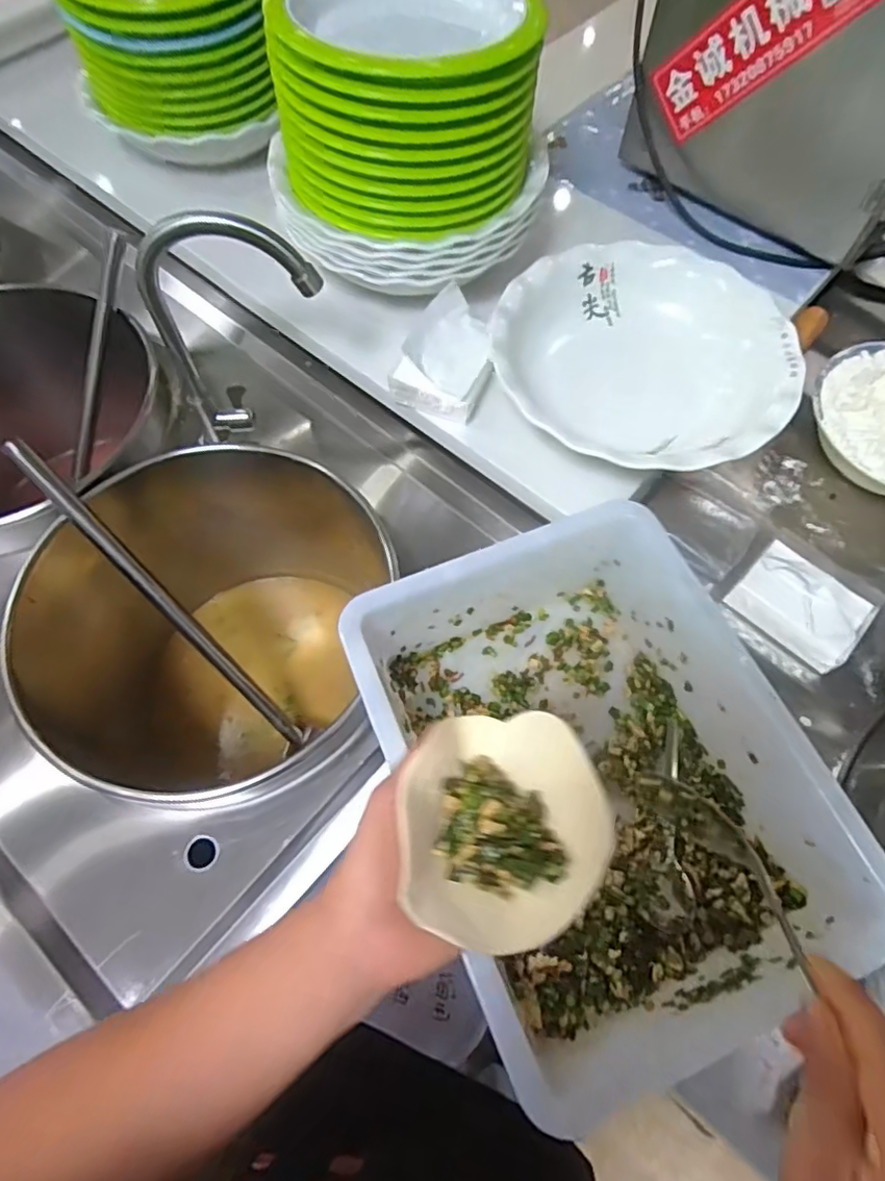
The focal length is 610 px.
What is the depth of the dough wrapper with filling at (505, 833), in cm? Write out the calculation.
Endpoints: (510, 717), (510, 956)
Real span ~ 12.9 cm
Span in the image = 956 - 717 = 239 px
Distance from the camera = focal length * real span / span in the image = 610 * 12.9 / 239 = 32.9 cm
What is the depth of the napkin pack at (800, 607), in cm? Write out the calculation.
Endpoints: (746, 571), (855, 647)
Real span ~ 12.5 cm
Span in the image = sqrt((855 - 746)**2 + (647 - 571)**2) = 133 px
Distance from the camera = focal length * real span / span in the image = 610 * 12.5 / 133 = 57.3 cm
